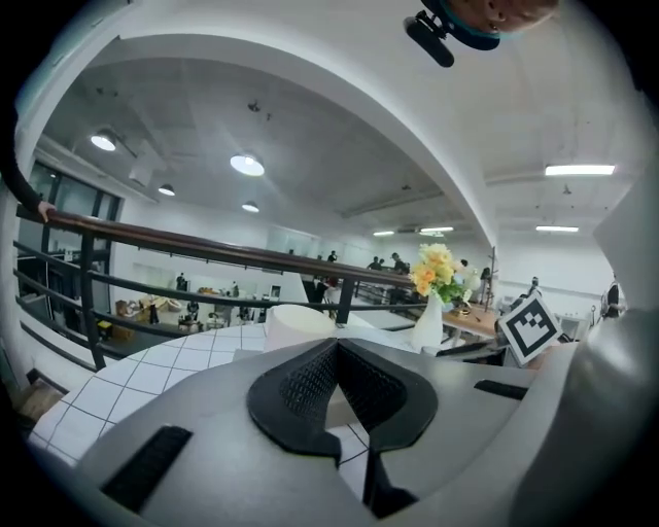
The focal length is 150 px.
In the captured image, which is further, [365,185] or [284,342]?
[365,185]

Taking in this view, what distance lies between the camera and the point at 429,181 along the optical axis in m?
3.074

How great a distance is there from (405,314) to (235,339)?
3707 mm

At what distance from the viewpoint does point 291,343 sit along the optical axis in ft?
0.512

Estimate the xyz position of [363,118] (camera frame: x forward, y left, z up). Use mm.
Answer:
(934, -224, 1099)

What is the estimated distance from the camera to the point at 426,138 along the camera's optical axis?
1.081 meters

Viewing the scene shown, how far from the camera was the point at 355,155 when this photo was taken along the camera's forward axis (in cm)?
287.7

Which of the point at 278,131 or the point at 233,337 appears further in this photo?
the point at 278,131

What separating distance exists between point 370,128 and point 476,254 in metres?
4.957

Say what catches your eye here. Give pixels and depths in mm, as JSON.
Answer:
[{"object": "cup", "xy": [292, 323], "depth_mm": 164}]

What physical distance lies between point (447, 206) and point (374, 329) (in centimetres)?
470.2

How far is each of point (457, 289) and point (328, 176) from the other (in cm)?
417.7

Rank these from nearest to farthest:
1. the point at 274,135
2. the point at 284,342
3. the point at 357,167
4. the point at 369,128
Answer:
the point at 284,342 → the point at 369,128 → the point at 274,135 → the point at 357,167

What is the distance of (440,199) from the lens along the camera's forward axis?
11.491 feet

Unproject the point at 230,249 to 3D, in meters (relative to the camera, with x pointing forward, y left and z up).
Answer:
(0.533, 0.400, 0.048)

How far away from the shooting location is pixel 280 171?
376.0cm

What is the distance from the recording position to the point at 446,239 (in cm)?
492.3

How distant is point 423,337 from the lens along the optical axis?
43.7 centimetres
